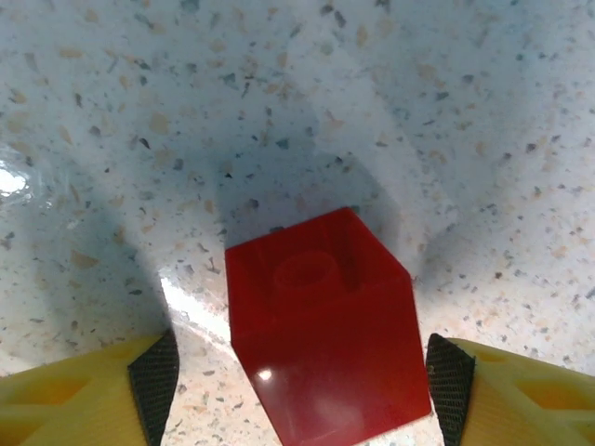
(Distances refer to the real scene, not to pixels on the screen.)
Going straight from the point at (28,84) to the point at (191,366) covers 74 mm.
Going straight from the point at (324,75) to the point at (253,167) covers 24 mm.
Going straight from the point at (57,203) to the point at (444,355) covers 90 mm.
